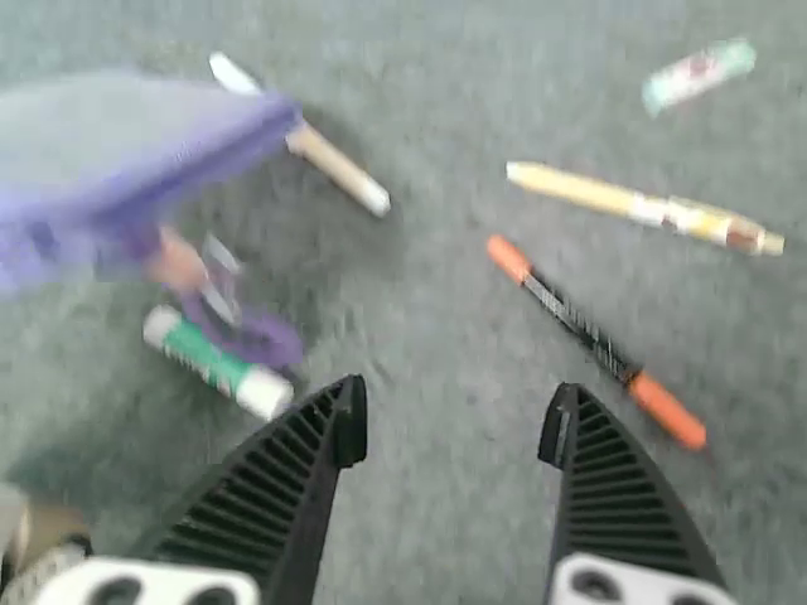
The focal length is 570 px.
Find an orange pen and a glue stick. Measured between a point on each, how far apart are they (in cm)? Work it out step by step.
Orange pen: pixel (651, 396), depth ≈ 26.5 cm
Glue stick: pixel (265, 393), depth ≈ 27.1 cm
Gap across the image ≈ 18.1 cm
Depth gap = 27.1 − 26.5 = 0.6 cm
Straight-line distance = √(gap across the image² + depth gap²) = √(18.1² + 0.6²) = 18.1 cm
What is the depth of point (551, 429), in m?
0.120
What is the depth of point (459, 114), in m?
0.322
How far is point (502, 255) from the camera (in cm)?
29.1
